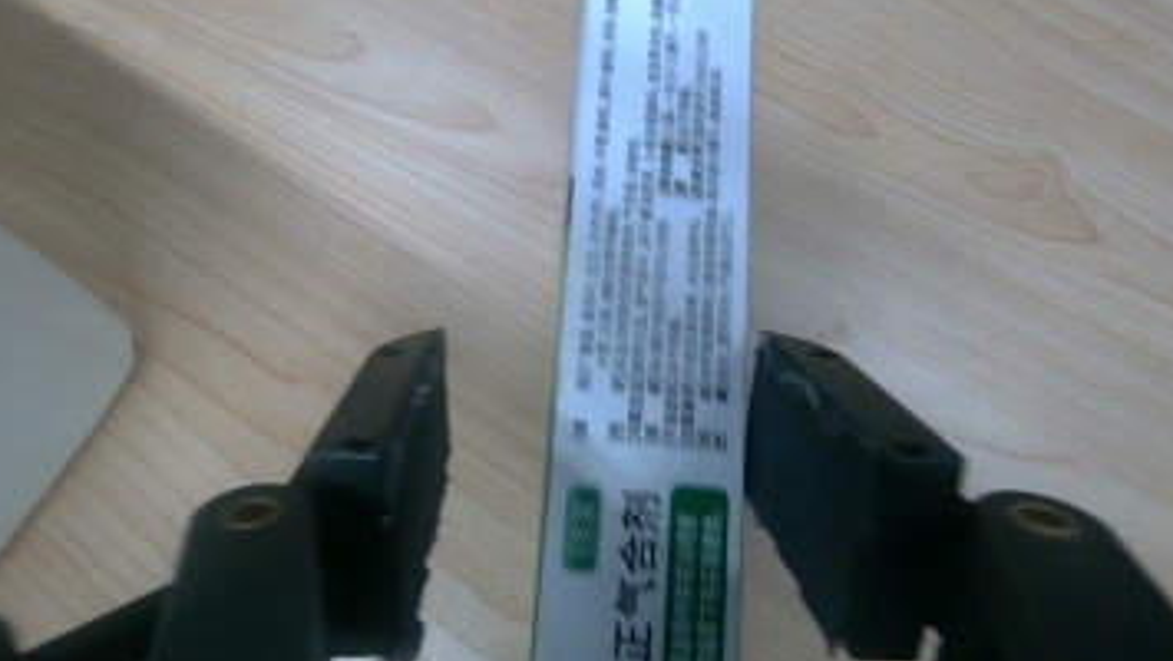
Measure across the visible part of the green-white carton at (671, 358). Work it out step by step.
True span ≈ 2.6 cm
Edge pixels: (560, 353), (755, 362)
Apparent span = √((755 - 560)² + (362 - 353)²) = 195 px
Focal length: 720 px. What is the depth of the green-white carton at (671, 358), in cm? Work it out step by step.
Depth = focal length × true span / apparent span = 720 × 2.6 / 195 = 9.6 cm
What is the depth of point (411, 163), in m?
0.209
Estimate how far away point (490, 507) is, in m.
0.187
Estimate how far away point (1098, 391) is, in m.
0.188
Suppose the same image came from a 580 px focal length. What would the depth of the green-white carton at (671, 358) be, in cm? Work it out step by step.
Depth = focal length × true span / apparent span = 580 × 2.6 / 195 = 7.7 cm
